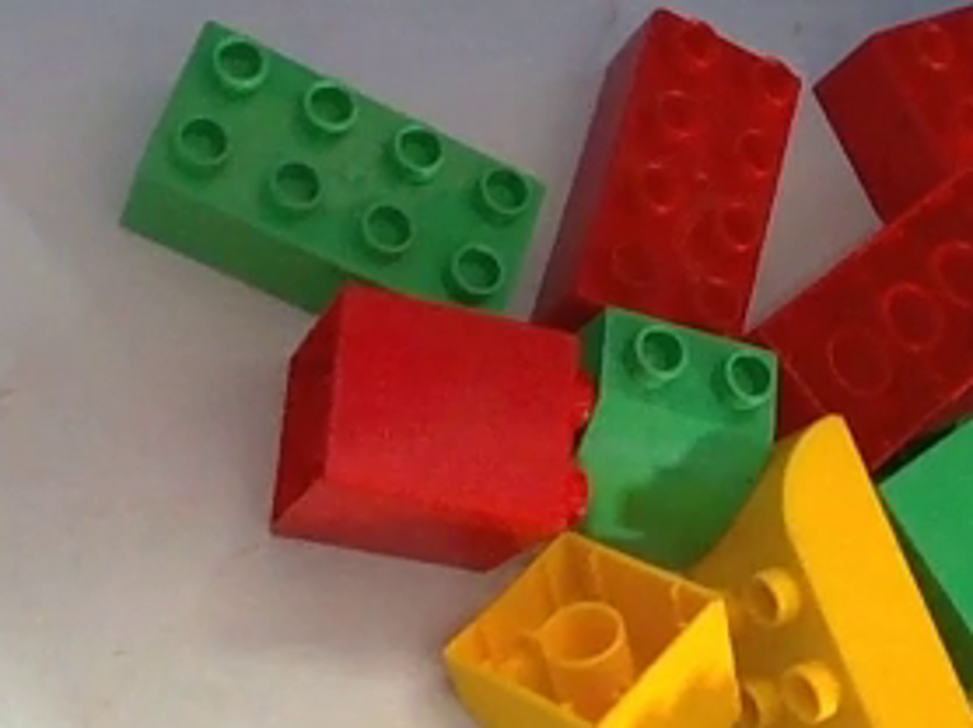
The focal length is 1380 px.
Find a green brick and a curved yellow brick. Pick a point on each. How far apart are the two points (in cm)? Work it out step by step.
Green brick: at (281, 176), depth: about 21.9 cm
Curved yellow brick: at (855, 708), depth: about 21.1 cm
Offset in the image plane: about 12.2 cm
Depth offset = 21.9 - 21.1 = 0.8 cm
Distance = sqrt(offset in the image plane^2 + depth offset^2) = sqrt(12.2^2 + 0.8^2) = 12.2 cm
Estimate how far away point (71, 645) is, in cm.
21.0
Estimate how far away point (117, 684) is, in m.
0.21
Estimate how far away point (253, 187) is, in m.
0.22
